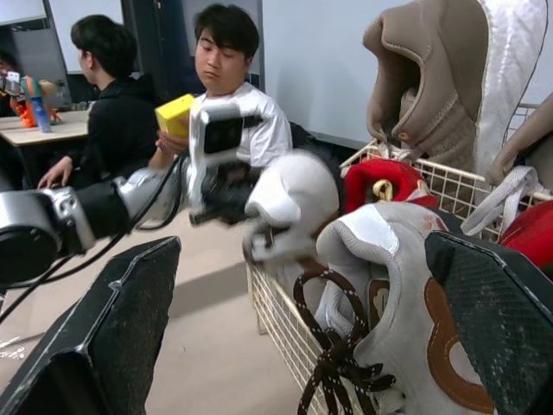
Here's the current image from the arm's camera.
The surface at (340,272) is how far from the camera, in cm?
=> 16.8 cm.
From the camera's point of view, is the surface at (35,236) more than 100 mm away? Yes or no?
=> Yes.
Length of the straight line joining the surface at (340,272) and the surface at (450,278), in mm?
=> 79 mm.
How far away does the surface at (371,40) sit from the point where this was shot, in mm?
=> 260 mm.
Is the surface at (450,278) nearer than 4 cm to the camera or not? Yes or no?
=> No.
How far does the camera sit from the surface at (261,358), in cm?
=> 31.5 cm.
